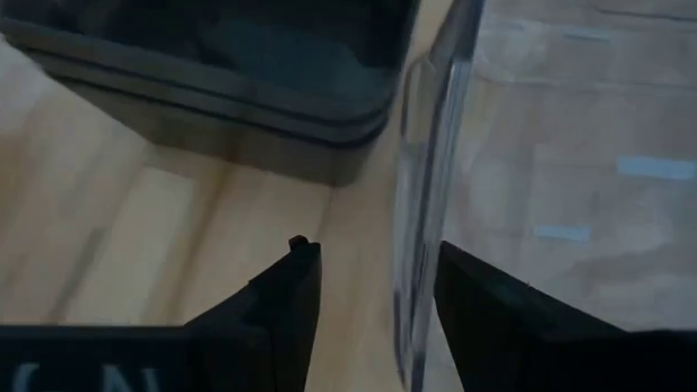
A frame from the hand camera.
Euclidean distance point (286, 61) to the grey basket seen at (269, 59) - 0.5 inches
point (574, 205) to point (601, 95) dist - 4.1 inches
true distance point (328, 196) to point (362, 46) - 4.7 inches
